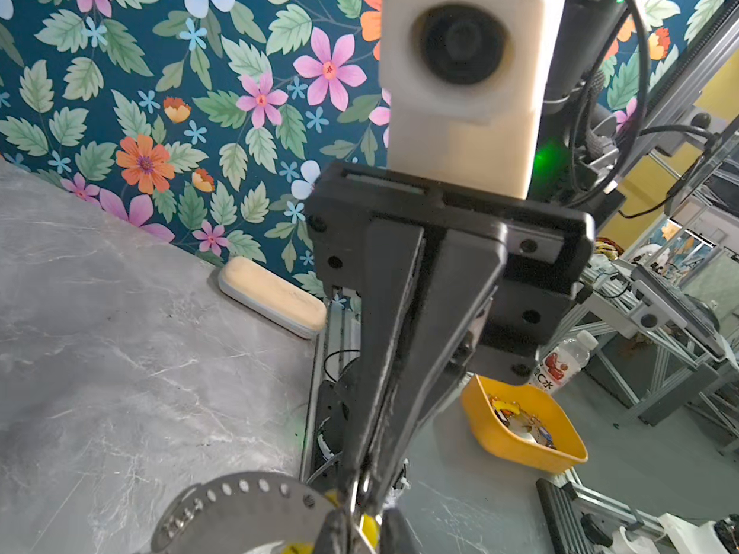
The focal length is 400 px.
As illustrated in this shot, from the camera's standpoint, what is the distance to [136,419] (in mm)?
398

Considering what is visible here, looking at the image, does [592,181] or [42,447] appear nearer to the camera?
[592,181]

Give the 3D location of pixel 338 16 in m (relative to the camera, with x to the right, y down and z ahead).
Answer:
(-0.043, -0.330, 0.567)

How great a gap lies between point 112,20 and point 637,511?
3.823 feet

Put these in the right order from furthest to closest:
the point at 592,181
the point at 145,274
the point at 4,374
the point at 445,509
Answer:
the point at 145,274 > the point at 445,509 > the point at 4,374 > the point at 592,181

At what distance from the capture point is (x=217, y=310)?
58.3 cm

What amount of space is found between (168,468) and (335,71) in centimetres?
52.5

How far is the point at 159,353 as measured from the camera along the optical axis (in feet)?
1.551

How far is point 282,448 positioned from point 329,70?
492 millimetres

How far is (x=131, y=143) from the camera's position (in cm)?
63.8

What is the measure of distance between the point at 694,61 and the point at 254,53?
0.621 meters

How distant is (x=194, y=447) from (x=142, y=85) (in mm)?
495

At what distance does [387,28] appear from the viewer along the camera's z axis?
102 millimetres

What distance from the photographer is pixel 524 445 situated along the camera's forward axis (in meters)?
0.641

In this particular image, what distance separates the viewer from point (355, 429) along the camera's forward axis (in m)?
0.114

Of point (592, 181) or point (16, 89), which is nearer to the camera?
point (592, 181)

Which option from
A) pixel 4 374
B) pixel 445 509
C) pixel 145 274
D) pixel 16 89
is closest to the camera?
pixel 4 374

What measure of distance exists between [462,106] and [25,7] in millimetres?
721

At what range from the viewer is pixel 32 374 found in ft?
1.237

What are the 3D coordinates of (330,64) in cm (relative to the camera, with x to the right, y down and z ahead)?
(-5.7, -28.4, 59.4)

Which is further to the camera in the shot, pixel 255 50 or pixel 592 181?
pixel 255 50

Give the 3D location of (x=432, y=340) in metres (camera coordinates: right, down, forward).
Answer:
(0.019, 0.018, 0.119)

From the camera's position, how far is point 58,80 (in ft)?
1.955
